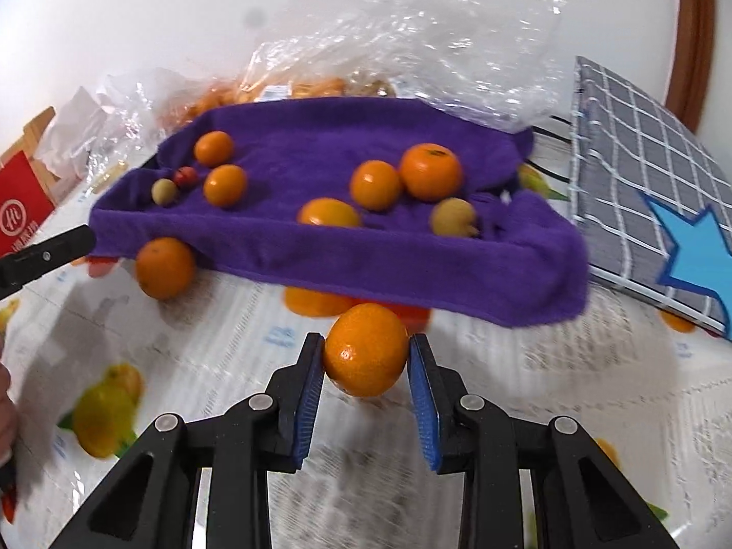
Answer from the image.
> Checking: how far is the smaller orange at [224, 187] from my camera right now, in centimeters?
Close to 21.2 cm.
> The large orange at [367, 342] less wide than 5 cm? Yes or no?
Yes.
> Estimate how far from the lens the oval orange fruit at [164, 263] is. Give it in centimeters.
16.3 cm, roughly.
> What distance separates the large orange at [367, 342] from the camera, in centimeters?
About 10.6 cm from the camera.
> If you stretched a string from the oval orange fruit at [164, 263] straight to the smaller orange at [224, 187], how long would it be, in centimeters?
roughly 7.7 cm
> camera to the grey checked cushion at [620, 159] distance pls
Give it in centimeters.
About 20.6 cm from the camera.
